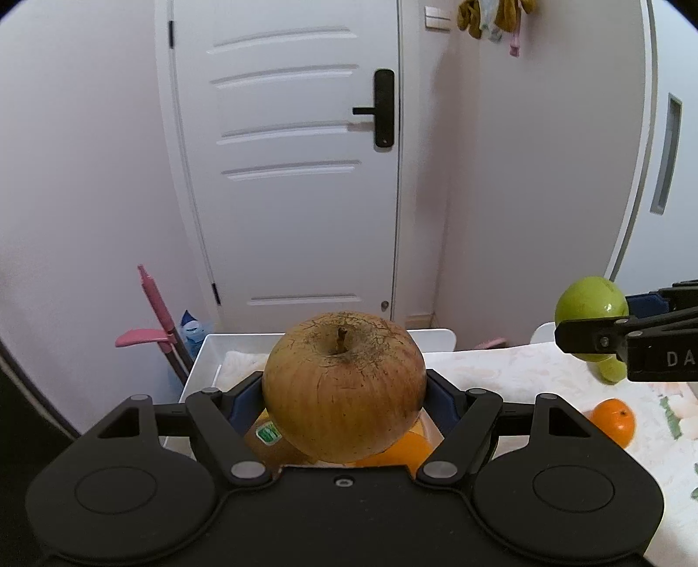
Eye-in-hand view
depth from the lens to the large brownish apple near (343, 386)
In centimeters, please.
11.2
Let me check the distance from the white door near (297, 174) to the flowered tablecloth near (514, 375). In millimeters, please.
977
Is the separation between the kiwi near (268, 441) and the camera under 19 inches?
Yes
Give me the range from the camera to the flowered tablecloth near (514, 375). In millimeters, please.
322
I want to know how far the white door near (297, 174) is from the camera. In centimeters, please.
106.7
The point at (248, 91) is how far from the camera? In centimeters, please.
88.2
